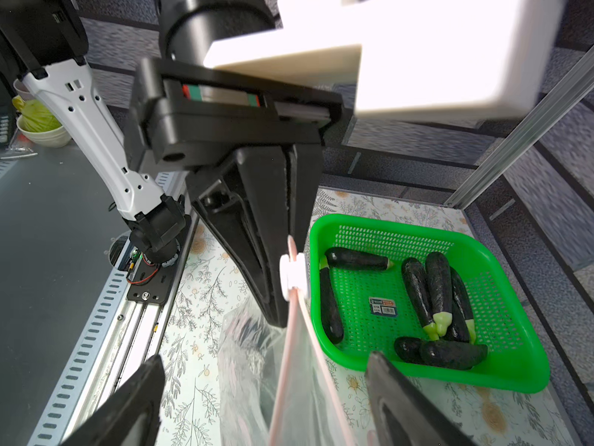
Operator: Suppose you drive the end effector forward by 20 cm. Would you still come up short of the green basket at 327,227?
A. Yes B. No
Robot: A
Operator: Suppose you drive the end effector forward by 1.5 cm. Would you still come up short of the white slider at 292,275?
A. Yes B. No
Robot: A
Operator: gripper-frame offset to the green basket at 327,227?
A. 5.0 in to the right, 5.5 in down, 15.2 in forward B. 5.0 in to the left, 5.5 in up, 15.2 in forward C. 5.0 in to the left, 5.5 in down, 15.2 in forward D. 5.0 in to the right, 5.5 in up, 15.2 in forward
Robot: A
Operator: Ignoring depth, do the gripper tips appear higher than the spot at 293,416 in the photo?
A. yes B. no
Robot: A
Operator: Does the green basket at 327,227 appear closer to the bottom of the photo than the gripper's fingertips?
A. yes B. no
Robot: B
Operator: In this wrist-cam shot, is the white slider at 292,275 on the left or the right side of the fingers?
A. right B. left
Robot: A
